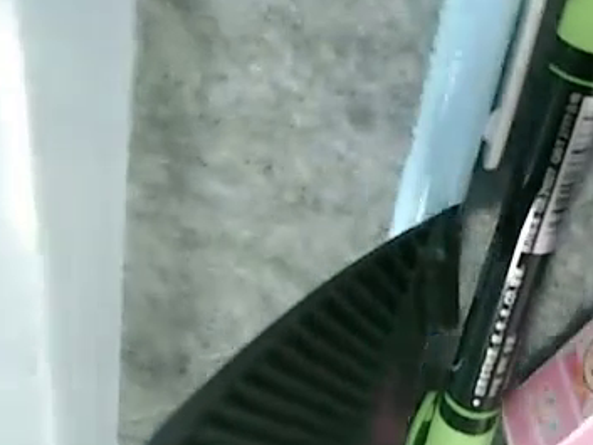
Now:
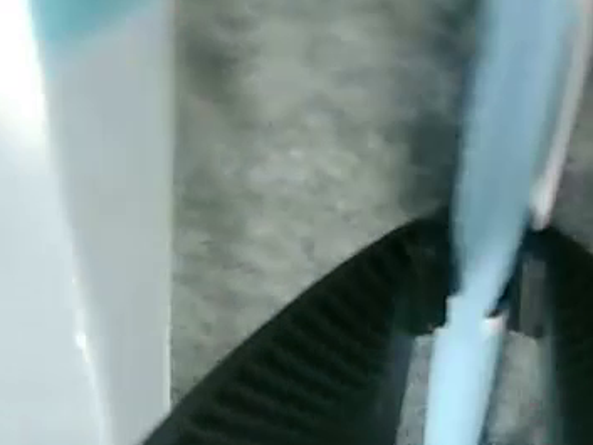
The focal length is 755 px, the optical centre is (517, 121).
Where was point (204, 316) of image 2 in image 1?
[160, 261]
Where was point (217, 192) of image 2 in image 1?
[178, 113]
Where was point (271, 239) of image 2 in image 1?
[229, 162]
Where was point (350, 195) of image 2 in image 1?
[306, 110]
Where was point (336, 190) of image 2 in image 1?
[291, 109]
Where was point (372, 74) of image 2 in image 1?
out of view
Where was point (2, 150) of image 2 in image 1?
out of view
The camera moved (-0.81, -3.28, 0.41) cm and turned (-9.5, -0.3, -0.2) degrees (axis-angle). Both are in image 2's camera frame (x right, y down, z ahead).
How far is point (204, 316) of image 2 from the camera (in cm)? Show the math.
Match in image 1: (160, 261)
Lens distortion: small
Corrected for the turn = (160, 261) rotated by (9.5, 0.3, 0.2) degrees = (170, 133)
Disparity in y = 133 − 316 = -183 px
Pixels from centre = 133 − 121 = 12 px
Depth = (focal length × move down − pixels from centre × move ahead) ÷ disparity = (755 × (-3.28) − 12 × 0.41) ÷ (-183) = (-2476.4 − 4.92) ÷ (-183) = -2481.32 ÷ (-183) = 13.6 cm
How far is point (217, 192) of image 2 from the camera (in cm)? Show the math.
Match in image 1: (178, 113)
Lens distortion: small
Corrected for the turn = (178, 113) rotated by (9.5, 0.3, 0.2) degrees = (178, -15)
Disparity in y = -15 − 192 = -207 px
Pixels from centre = -15 − 121 = -136 px
Depth = (focal length × move down − pixels from centre × move ahead) ÷ disparity = (755 × (-3.28) − (-136) × 0.41) ÷ (-207) = (-2476.4 − (-55.76)) ÷ (-207) = -2420.64 ÷ (-207) = 11.7 cm
